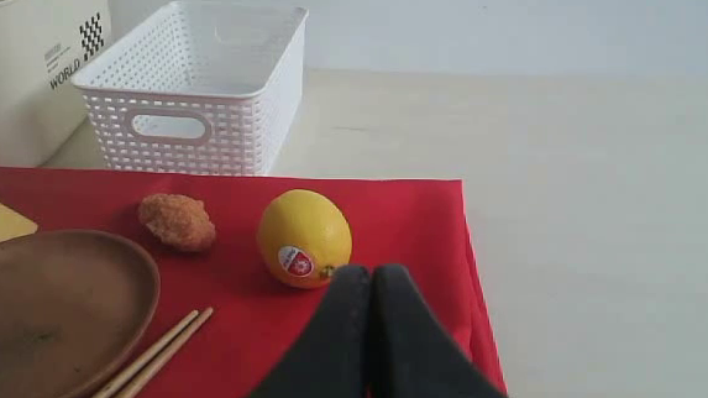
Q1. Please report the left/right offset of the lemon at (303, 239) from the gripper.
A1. Roughly 3.7 cm to the left for the lemon at (303, 239).

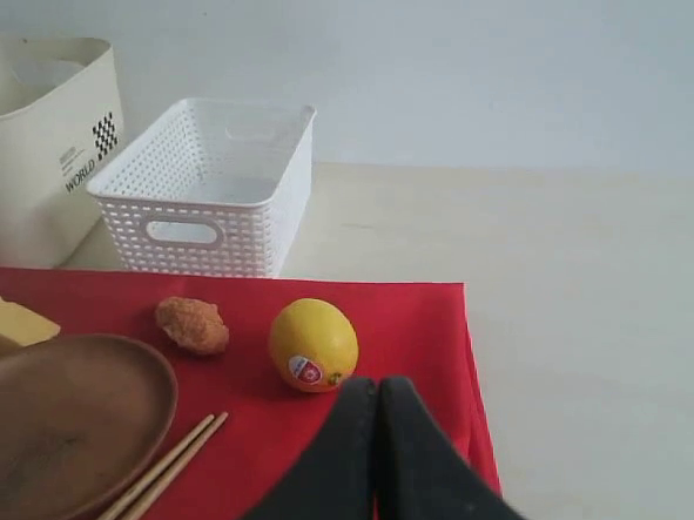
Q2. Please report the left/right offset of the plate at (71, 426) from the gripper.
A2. Roughly 18.4 cm to the left for the plate at (71, 426).

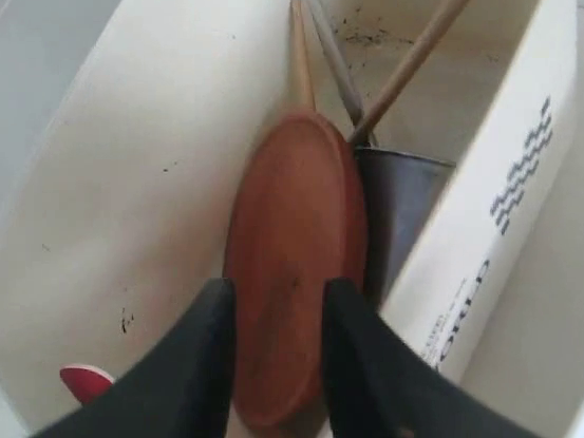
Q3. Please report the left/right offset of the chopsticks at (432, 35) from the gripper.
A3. Roughly 8.6 cm to the right for the chopsticks at (432, 35).

